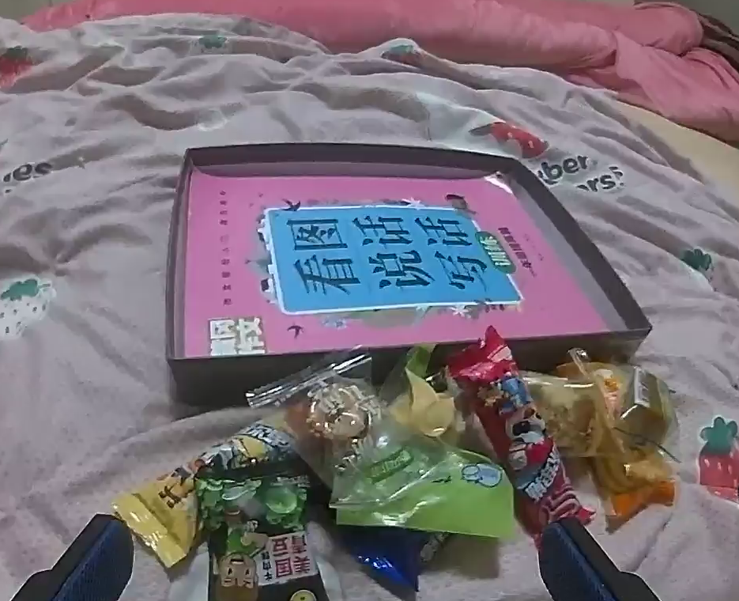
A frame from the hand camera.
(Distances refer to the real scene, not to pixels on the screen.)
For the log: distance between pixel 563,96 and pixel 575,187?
Around 10.9 inches.
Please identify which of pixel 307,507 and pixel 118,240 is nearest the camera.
Pixel 307,507.
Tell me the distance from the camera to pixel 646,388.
Around 9.2 inches.
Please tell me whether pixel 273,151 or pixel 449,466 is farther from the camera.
Pixel 273,151.
